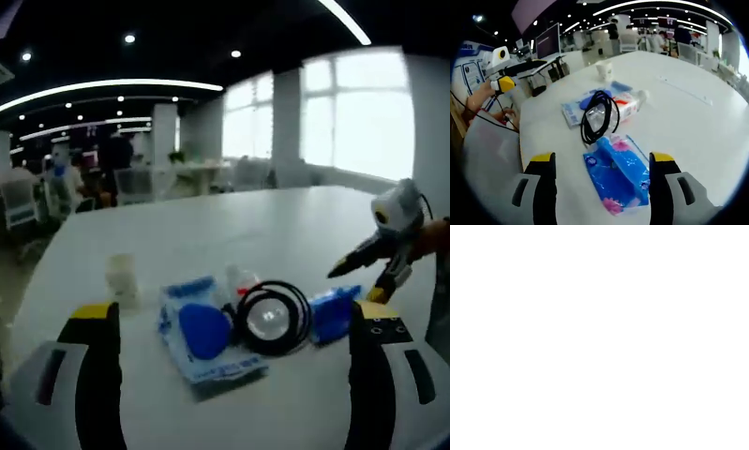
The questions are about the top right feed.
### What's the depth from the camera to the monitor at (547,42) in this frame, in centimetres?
Roughly 51.3 centimetres from the viewpoint.

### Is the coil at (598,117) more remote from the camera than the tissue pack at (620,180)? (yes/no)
yes

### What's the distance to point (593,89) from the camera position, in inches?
14.7 inches or so.

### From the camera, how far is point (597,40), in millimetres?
About 4226 millimetres.

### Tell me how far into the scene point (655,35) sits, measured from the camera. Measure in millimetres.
I'd say 1552 millimetres.

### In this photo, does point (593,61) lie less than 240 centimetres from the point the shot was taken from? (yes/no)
no

